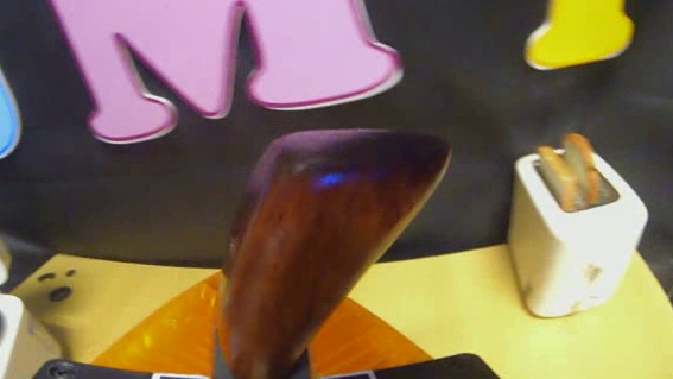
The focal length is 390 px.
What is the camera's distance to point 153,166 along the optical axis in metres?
0.441

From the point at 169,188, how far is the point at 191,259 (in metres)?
0.193

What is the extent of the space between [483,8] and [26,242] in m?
0.890

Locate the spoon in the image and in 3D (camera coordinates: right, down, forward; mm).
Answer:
[316, 240], at (-3, 9, 61)

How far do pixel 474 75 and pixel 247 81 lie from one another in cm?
23.7

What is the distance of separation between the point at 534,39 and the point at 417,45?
5.37 inches

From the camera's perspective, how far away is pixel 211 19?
0.996 feet

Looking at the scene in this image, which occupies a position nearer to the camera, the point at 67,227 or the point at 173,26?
the point at 173,26

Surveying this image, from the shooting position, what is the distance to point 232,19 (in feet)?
1.002

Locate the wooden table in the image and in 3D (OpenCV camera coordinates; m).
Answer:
(446, 305), at (0.161, 0.190, 0.504)

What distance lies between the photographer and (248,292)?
70 millimetres

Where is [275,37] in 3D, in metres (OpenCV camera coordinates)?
(-0.053, -0.158, 0.323)

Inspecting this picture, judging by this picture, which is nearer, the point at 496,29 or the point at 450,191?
the point at 496,29

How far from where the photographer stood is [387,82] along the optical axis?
1.197 feet

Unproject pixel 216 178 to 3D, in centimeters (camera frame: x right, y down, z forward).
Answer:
(-14.8, -1.3, 45.8)

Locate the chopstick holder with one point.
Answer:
(575,246)

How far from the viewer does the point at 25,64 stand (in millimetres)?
319

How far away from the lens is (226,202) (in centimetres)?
49.2

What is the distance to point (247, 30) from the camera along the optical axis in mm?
315
